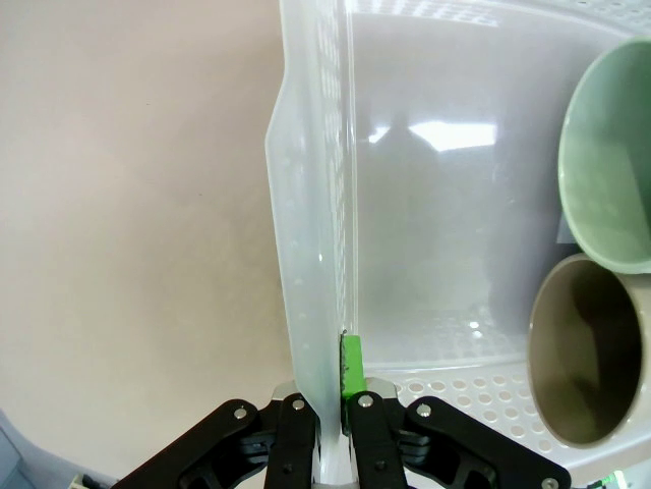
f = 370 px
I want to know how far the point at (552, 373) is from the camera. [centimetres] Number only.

16.1

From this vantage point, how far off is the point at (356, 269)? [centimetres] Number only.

18.1

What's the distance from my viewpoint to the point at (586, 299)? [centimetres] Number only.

15.9

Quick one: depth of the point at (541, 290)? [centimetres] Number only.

17.0

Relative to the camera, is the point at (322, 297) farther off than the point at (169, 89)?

No.

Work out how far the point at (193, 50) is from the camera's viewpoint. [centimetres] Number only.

14.5

